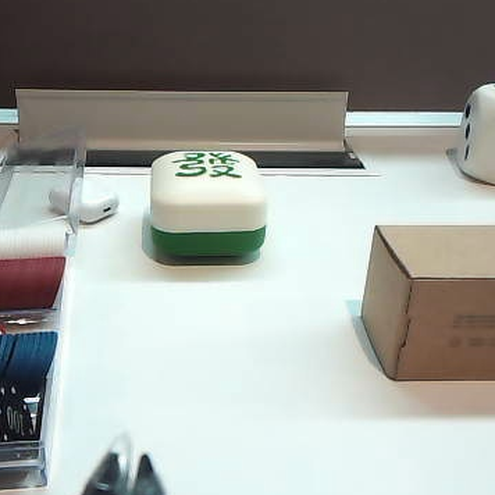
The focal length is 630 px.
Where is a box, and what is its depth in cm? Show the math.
Location: (467, 302)
Opposite edges: (490, 225), (490, 378)
Size in the image = 378 - 225 = 153 px
Real size ~ 9.0 cm
Depth = focal length * real size / size in the image = 630 * 9.0 / 153 = 37.1 cm
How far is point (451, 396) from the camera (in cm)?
34.8
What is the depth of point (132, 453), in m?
0.311
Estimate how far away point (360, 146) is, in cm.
70.7
